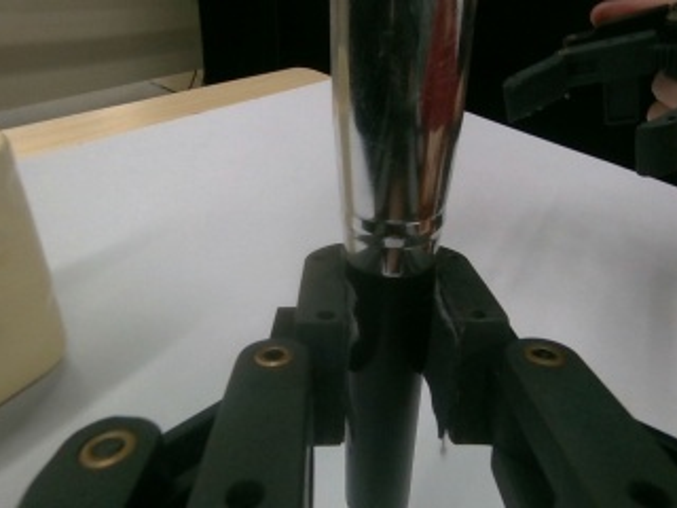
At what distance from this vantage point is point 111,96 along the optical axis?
5.097ft

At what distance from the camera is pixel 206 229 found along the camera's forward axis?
309 millimetres

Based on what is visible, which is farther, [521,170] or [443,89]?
[521,170]

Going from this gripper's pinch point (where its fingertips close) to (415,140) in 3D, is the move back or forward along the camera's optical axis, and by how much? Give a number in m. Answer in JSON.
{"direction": "back", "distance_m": 0.049}

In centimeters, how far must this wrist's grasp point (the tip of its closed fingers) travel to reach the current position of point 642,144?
14.1

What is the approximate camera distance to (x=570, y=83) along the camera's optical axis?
26.5cm

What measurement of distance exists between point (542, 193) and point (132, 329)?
364 millimetres

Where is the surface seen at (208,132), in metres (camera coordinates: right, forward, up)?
(-0.120, 0.422, 0.112)

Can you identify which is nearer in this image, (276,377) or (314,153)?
(276,377)

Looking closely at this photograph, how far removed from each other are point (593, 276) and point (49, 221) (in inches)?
14.73

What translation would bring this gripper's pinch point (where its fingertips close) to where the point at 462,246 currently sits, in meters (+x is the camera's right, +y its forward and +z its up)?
(0.081, 0.225, 0.013)

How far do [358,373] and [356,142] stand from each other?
46 mm

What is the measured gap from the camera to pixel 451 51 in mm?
62

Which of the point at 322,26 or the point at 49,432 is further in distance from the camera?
the point at 322,26

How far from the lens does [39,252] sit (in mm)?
174

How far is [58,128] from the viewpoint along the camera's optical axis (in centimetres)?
43.5

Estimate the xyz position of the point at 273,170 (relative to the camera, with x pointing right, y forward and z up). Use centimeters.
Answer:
(-5.4, 38.7, 7.0)

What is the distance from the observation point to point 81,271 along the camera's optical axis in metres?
0.260

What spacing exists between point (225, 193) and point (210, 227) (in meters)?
0.045

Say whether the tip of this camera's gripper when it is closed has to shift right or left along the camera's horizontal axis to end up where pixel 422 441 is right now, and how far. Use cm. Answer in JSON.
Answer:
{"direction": "right", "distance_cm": 2.8}

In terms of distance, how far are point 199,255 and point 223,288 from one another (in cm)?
3.5

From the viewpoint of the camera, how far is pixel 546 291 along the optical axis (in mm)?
312

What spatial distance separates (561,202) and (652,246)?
8.1cm

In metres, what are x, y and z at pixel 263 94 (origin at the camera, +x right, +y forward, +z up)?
(-0.094, 0.576, 0.201)

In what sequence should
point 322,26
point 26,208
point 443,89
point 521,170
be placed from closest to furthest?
point 443,89
point 26,208
point 521,170
point 322,26

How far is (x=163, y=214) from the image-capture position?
0.314 metres

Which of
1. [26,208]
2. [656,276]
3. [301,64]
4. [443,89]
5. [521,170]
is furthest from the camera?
[301,64]
